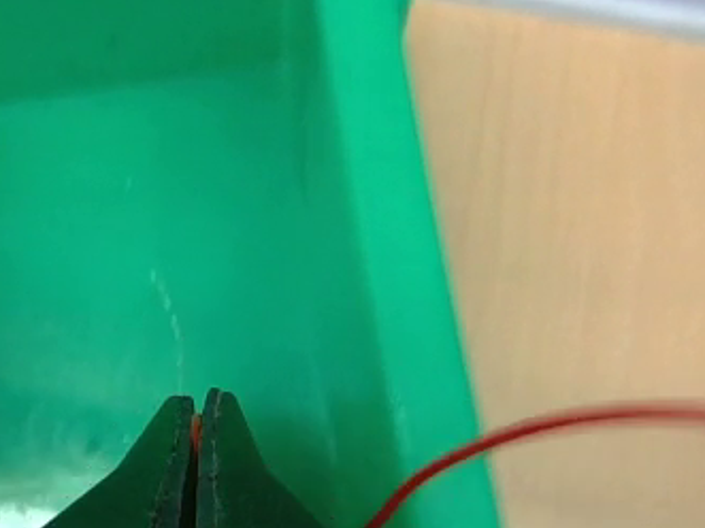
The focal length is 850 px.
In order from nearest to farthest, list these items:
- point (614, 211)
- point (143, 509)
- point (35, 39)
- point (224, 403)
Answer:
point (143, 509)
point (224, 403)
point (35, 39)
point (614, 211)

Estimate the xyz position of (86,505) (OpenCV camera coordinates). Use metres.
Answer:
(-0.030, 0.027, 0.089)

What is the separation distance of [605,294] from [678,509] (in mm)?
45

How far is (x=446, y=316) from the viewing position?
0.334ft

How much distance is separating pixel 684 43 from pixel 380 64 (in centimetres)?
12.5

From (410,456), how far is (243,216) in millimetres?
102

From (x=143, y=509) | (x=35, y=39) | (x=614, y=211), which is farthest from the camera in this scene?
(x=614, y=211)

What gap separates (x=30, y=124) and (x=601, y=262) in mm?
133

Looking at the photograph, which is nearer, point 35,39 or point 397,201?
point 397,201

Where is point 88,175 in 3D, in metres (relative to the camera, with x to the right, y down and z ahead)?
(-0.061, -0.021, 0.190)

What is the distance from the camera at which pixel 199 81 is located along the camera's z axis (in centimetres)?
19.8

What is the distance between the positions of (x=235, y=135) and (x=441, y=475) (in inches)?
4.66

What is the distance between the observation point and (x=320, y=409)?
0.568 feet

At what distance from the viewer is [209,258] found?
0.185 meters

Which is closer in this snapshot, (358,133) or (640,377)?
(358,133)

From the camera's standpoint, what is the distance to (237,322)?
7.12 inches

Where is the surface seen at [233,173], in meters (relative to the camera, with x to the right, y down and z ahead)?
(-0.028, -0.021, 0.192)

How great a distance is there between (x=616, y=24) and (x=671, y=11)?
12 millimetres

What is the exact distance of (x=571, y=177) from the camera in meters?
0.196

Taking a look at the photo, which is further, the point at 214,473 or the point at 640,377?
the point at 640,377

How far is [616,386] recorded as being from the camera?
0.181m

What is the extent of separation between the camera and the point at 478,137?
0.651ft

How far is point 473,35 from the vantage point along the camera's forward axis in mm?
208
